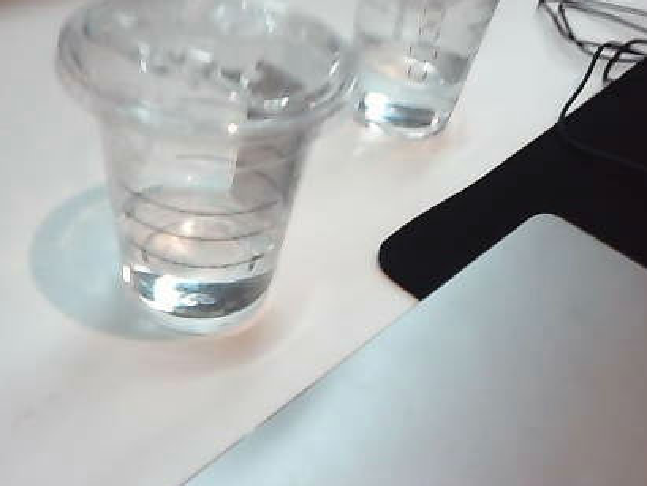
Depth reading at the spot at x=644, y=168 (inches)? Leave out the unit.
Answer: 17.0
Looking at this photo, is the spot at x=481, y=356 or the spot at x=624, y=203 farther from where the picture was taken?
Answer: spot at x=624, y=203
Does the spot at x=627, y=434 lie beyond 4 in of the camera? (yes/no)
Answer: yes
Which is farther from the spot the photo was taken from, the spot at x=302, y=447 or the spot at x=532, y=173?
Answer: spot at x=532, y=173
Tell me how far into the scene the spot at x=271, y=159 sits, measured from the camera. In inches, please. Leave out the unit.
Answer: 9.2
